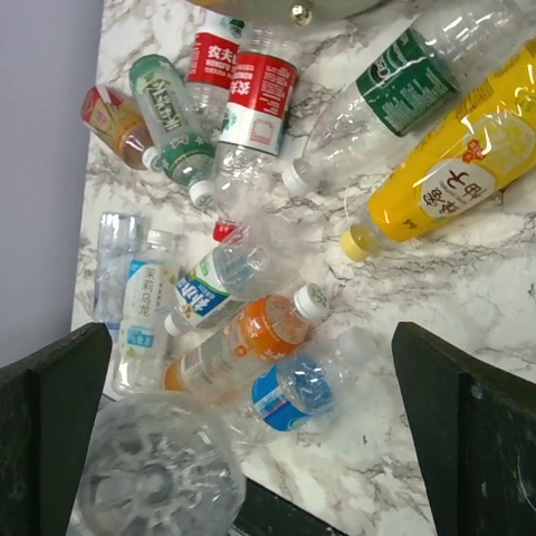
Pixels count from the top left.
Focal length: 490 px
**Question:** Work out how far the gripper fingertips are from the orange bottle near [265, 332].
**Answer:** 29.9 centimeters.

